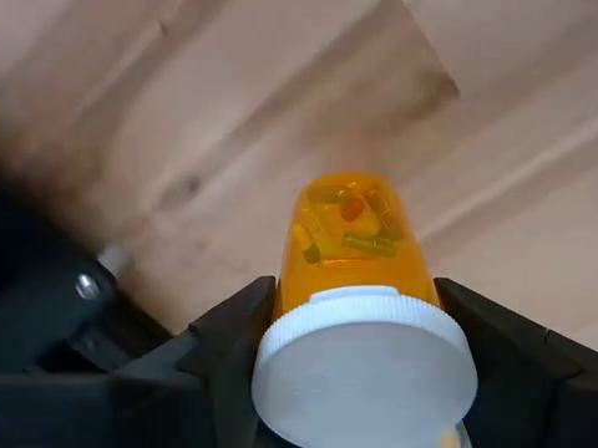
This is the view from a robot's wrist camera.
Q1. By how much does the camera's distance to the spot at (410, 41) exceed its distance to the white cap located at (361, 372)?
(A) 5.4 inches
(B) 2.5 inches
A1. B

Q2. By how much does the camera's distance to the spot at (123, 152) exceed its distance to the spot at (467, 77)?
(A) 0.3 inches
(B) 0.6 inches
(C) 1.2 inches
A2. C

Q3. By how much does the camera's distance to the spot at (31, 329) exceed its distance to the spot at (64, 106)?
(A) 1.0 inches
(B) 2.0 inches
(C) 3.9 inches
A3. A

